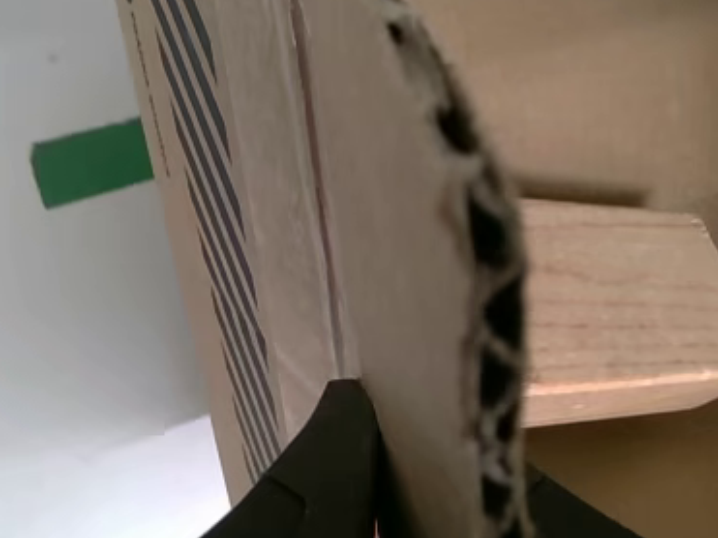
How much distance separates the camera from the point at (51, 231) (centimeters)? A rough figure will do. about 27 centimeters
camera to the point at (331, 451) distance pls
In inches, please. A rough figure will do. about 3 inches
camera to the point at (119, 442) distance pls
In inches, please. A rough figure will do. about 11 inches
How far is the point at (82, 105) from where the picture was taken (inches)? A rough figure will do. about 11 inches
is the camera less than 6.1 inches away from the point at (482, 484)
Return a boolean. true
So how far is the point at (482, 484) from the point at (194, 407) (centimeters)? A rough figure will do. about 25 centimeters
